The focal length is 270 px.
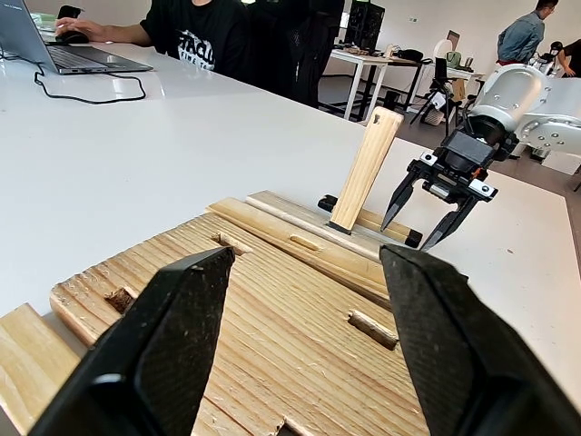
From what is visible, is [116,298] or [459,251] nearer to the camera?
[116,298]

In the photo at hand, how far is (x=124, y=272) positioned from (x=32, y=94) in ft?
1.74

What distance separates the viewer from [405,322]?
0.08m

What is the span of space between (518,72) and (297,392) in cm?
36.6

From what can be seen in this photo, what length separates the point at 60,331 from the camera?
0.17 metres

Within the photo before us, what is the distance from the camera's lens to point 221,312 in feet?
0.29

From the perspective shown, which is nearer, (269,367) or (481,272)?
(269,367)

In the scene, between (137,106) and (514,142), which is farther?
(137,106)

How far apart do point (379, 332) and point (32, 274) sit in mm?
262

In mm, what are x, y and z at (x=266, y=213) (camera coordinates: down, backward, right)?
(-25, -303, -35)

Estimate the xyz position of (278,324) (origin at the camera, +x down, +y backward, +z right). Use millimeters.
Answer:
(59, -181, -13)

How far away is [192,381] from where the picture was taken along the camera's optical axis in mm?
69

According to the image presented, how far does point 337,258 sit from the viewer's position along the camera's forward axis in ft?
0.83

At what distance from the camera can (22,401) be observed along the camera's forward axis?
0.12m

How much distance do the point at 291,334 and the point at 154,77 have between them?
0.79m

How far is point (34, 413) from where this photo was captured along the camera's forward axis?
0.12 m

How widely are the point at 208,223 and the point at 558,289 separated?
0.38 m

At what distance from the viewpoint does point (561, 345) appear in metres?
0.24

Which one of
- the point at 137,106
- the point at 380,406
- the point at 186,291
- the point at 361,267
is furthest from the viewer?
the point at 137,106

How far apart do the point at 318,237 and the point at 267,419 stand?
0.17 meters

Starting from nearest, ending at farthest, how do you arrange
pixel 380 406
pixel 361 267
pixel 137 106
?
pixel 380 406, pixel 361 267, pixel 137 106

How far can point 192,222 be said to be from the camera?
0.25 metres

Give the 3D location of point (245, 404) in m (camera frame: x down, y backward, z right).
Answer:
(0.085, -0.139, -0.027)
